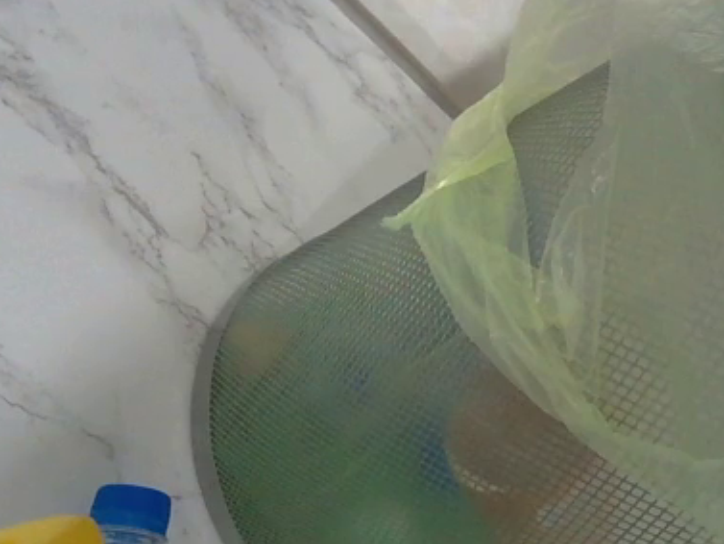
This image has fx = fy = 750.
What's the spatial distance between the pale-green liner bag located at column 657, row 156 and point column 381, row 45?

418 mm

which is nearer, the bin located at column 390, row 445 or point column 16, row 108

the bin located at column 390, row 445

Please report the distance between the lens and the pale-green liner bag located at column 657, row 156.

177 mm

distance point column 252, row 491 and the bin located at column 390, row 445

93 mm

